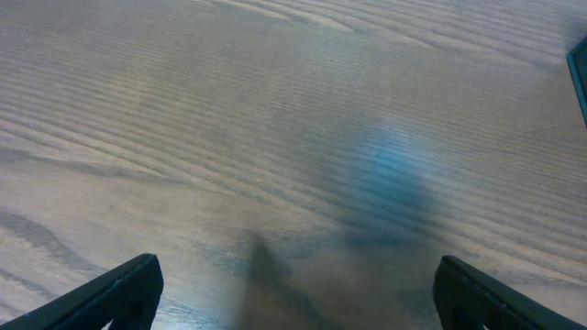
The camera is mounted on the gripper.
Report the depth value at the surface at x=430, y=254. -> Roughly 17.9 centimetres from the viewpoint.
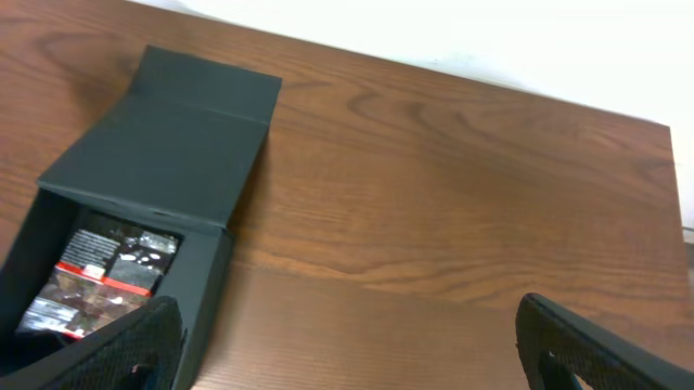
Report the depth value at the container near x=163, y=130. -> Roughly 45.5 centimetres from the viewpoint.
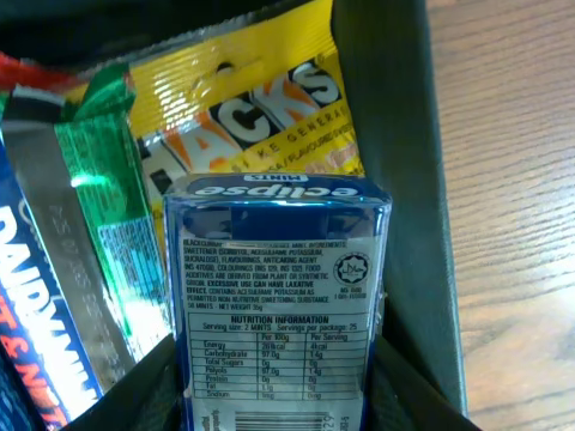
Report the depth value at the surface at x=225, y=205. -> Roughly 6.4 centimetres from the viewpoint.
